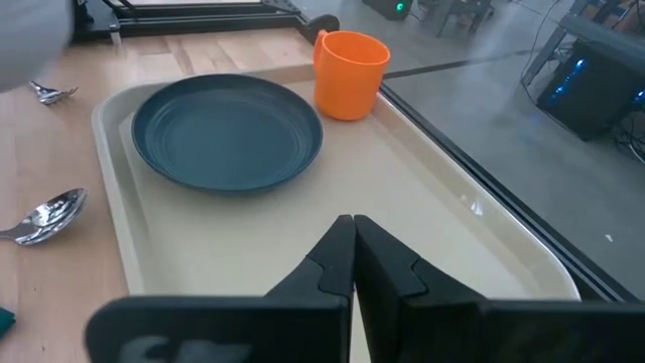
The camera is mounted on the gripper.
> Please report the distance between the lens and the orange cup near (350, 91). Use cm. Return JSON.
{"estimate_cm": 40.7}
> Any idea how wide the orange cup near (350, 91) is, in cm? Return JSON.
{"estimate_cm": 8.7}
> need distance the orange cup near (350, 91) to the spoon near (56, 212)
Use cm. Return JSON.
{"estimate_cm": 32.1}
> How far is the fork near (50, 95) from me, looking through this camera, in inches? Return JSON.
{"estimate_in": 14.7}
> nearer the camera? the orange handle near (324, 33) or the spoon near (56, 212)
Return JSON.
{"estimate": "spoon"}
